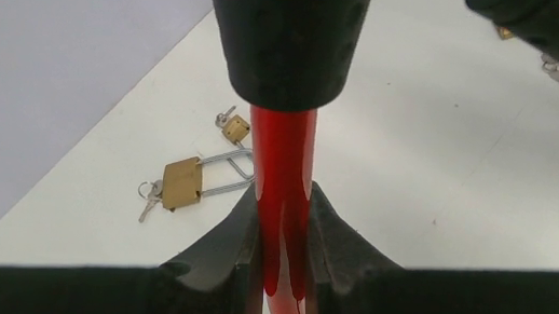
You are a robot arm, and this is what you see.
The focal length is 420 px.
The small key at pixel (157, 187) - right of the hand or not?
no
Robot self-check: advance 30 cm in gripper direction; still short of the small key at pixel (157, 187)?
no
